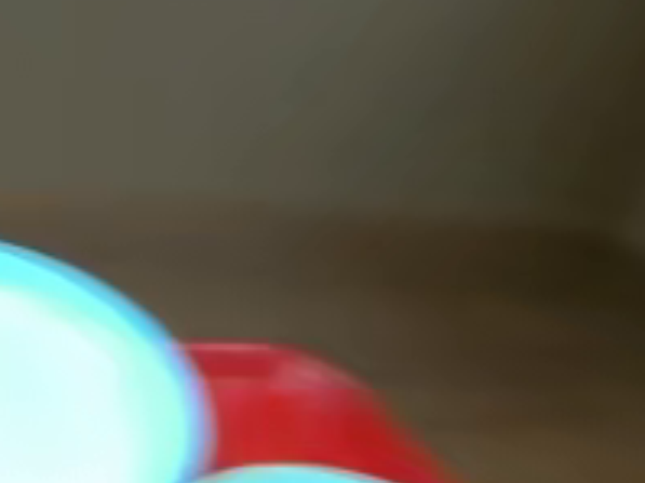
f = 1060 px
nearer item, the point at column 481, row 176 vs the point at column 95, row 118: The point at column 95, row 118.
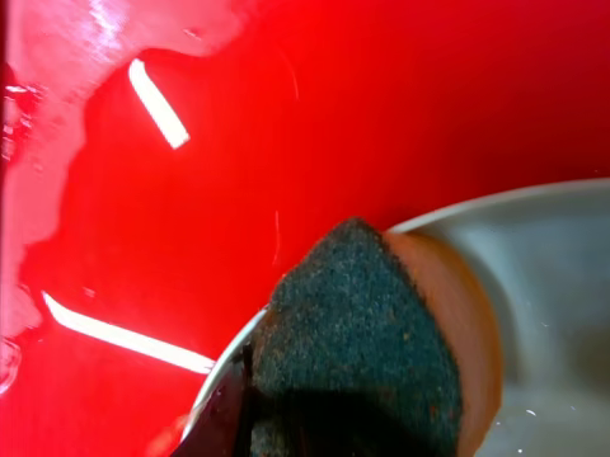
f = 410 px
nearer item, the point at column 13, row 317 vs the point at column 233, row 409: The point at column 233, row 409.
